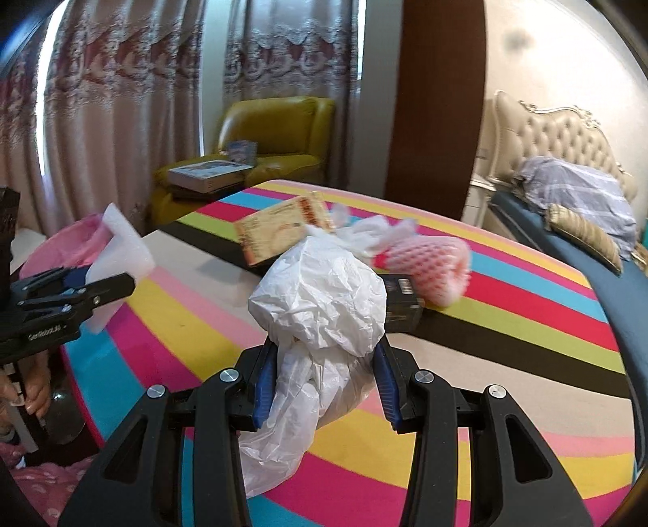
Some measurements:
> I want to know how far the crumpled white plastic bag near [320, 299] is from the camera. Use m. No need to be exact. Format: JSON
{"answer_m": 0.09}
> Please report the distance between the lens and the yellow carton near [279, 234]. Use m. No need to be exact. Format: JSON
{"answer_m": 0.26}
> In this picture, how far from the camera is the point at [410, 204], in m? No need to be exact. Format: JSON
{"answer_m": 0.75}
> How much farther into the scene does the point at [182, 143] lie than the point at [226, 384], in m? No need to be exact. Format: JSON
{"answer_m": 1.29}
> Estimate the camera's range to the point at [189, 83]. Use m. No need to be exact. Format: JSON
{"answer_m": 1.13}
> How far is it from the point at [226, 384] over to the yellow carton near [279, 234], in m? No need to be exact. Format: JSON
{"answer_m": 0.20}
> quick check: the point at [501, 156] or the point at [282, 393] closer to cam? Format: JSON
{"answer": "point at [282, 393]"}
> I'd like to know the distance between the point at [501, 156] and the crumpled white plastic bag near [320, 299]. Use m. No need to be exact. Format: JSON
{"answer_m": 2.04}
